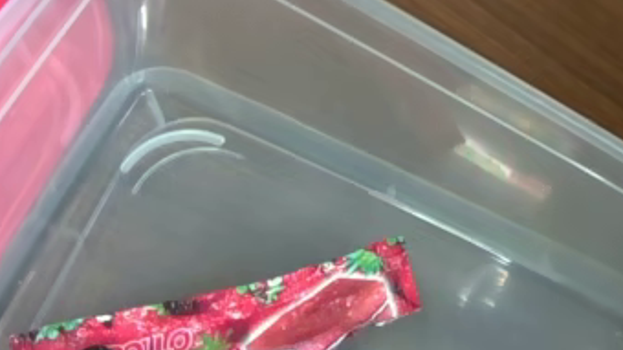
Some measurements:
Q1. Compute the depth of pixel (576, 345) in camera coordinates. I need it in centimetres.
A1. 26.5 centimetres

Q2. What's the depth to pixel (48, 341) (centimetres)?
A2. 18.4 centimetres

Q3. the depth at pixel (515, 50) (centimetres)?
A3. 30.7 centimetres

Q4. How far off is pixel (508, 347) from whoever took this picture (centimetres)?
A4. 25.4 centimetres

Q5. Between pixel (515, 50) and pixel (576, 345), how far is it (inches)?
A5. 6.1 inches

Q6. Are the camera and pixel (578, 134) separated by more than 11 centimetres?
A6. yes

